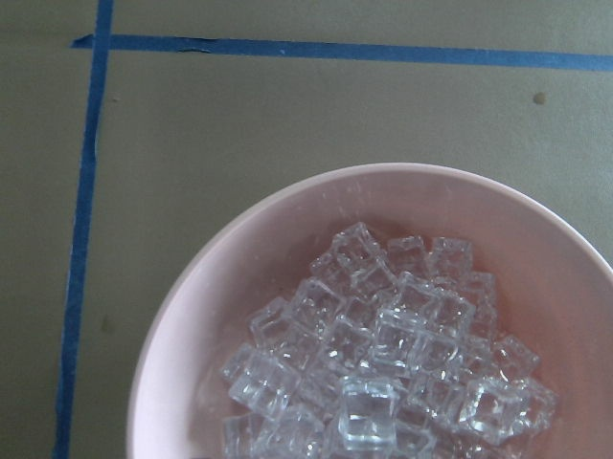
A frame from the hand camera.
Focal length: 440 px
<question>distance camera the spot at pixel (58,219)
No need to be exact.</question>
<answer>0.27m</answer>
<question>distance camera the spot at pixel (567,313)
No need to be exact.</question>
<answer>0.20m</answer>
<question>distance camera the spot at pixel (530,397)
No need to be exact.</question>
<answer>0.22m</answer>
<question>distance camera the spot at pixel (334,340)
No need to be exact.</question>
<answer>0.22m</answer>
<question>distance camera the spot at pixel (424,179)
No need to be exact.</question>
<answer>0.18m</answer>
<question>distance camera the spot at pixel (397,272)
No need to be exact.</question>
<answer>0.23m</answer>
